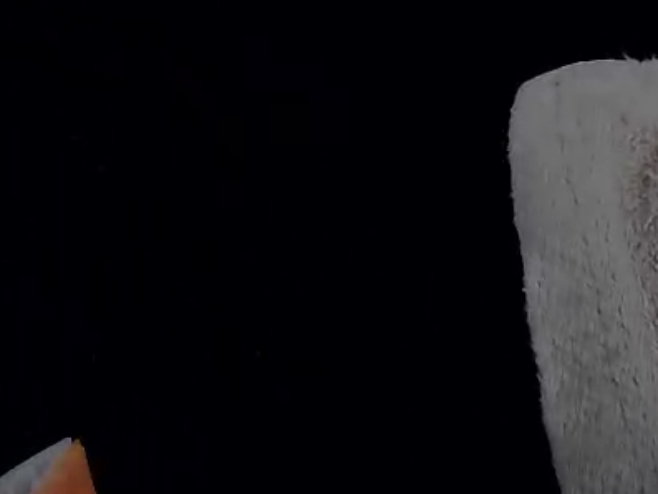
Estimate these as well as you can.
Check which of the surface at (x=55, y=491) and the surface at (x=647, y=217) is farther from the camera.
Answer:
the surface at (x=647, y=217)
Given 20 cm, is the surface at (x=628, y=372) nearer the camera than that?
Answer:
yes
is the camera less than 30 cm away from the surface at (x=509, y=141)
Answer:
yes
I need the actual distance from the surface at (x=55, y=491) to the surface at (x=647, y=217), not the on-screen one.
Answer:
9.8 cm
Give the depth of the surface at (x=544, y=90) relative to the camera.
Answer:
15.1 cm
how far away is the surface at (x=554, y=70) from the camera in this shot
Answer:
15.6 cm
is the camera less than 7 cm away from the surface at (x=635, y=279)
Answer:
no
